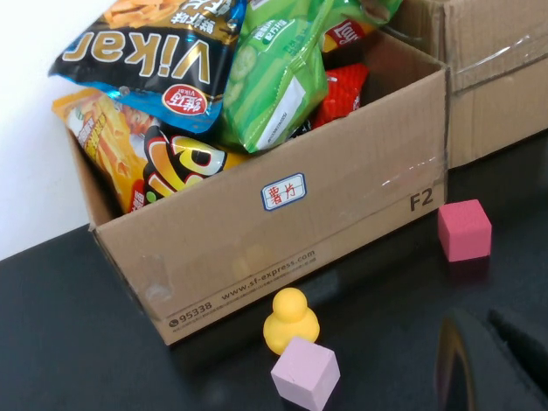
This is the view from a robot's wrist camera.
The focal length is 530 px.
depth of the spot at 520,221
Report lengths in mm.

510

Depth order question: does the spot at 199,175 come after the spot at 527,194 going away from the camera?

No

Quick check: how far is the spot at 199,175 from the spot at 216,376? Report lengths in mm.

173

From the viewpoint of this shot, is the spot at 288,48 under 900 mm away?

Yes

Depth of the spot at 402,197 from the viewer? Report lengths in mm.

505

